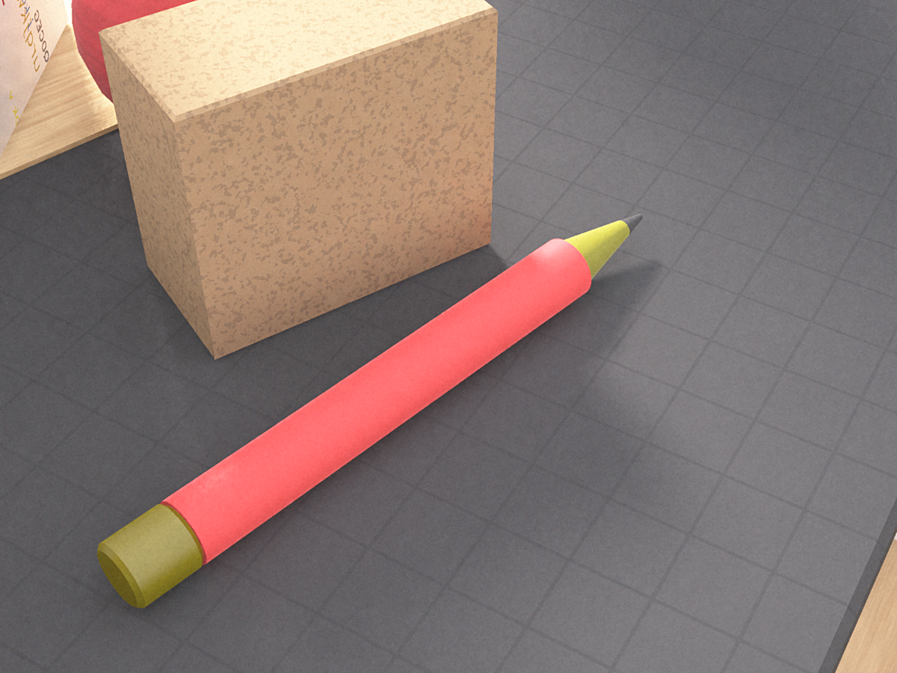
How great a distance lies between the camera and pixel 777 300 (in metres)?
0.30

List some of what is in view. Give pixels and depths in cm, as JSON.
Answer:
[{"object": "box", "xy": [303, 150], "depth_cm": 26.3}]

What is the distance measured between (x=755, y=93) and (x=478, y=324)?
5.05 inches

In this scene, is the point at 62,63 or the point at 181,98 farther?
the point at 62,63

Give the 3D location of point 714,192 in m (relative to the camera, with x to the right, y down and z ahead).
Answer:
(0.065, -0.035, 0.328)

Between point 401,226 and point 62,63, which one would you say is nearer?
point 401,226

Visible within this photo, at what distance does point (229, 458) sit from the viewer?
9.87 inches

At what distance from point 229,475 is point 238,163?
6.0 centimetres

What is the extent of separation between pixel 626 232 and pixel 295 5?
3.57 inches

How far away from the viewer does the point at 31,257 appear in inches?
12.21

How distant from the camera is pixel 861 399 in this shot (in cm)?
27.9

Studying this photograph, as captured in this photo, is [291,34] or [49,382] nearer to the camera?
[291,34]

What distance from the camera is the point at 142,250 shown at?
1.023ft

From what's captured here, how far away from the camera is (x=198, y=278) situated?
0.889ft

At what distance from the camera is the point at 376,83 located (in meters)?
0.26

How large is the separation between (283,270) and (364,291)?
0.080 ft

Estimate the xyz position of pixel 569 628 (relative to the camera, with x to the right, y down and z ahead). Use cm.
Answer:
(2.2, 5.2, 23.9)

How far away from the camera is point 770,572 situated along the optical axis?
24.8 cm
